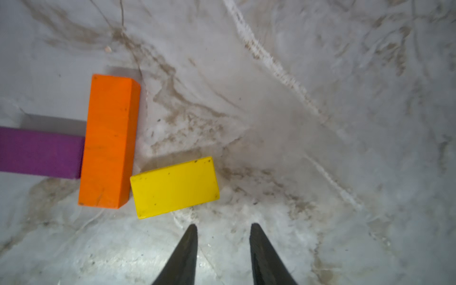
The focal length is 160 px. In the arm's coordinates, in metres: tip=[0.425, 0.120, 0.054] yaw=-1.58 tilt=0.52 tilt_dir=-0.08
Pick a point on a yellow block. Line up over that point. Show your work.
Yellow block: at (174, 187)
Spot straight below the gripper: (223, 209)
Offset right in the picture ~ -0.037 m
Offset up in the picture ~ 0.020 m
Picture right, in the arm's axes = (cos(yaw), sin(yaw)) = (cos(-1.58), sin(-1.58)) = (-0.009, -1.000)
Picture up, in the arm's axes = (-sin(yaw), cos(yaw)) = (1.000, -0.009)
Move = offset right * picture right + offset up * picture up = -0.037 * (-0.009, -1.000) + 0.020 * (1.000, -0.009) = (0.020, 0.037) m
Goal = tip + move = (0.425, 0.120) + (0.020, 0.037) = (0.445, 0.157) m
Distance to move = sqrt(0.020**2 + 0.037**2) = 0.042 m
Lined up before the move (within 0.02 m)? 0.042 >= 0.02, so no
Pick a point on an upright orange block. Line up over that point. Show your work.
Upright orange block: at (108, 140)
Spot straight below the gripper: (223, 209)
Offset right in the picture ~ -0.083 m
Offset up in the picture ~ 0.051 m
Picture right, in the arm's axes = (cos(yaw), sin(yaw)) = (cos(-1.58), sin(-1.58)) = (-0.009, -1.000)
Picture up, in the arm's axes = (-sin(yaw), cos(yaw)) = (1.000, -0.009)
Move = offset right * picture right + offset up * picture up = -0.083 * (-0.009, -1.000) + 0.051 * (1.000, -0.009) = (0.052, 0.083) m
Goal = tip + move = (0.425, 0.120) + (0.052, 0.083) = (0.477, 0.203) m
Distance to move = sqrt(0.052**2 + 0.083**2) = 0.098 m
Lined up before the move (within 0.02 m)? 0.098 >= 0.02, so no
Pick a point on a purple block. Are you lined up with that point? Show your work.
Purple block: at (39, 153)
Spot straight below the gripper: (223, 209)
Offset right in the picture ~ -0.129 m
Offset up in the picture ~ 0.042 m
Picture right, in the arm's axes = (cos(yaw), sin(yaw)) = (cos(-1.58), sin(-1.58)) = (-0.009, -1.000)
Picture up, in the arm's axes = (-sin(yaw), cos(yaw)) = (1.000, -0.009)
Move = offset right * picture right + offset up * picture up = -0.129 * (-0.009, -1.000) + 0.042 * (1.000, -0.009) = (0.043, 0.129) m
Goal = tip + move = (0.425, 0.120) + (0.043, 0.129) = (0.468, 0.249) m
Distance to move = sqrt(0.043**2 + 0.129**2) = 0.136 m
Lined up (within 0.02 m)? 0.136 >= 0.02, so no
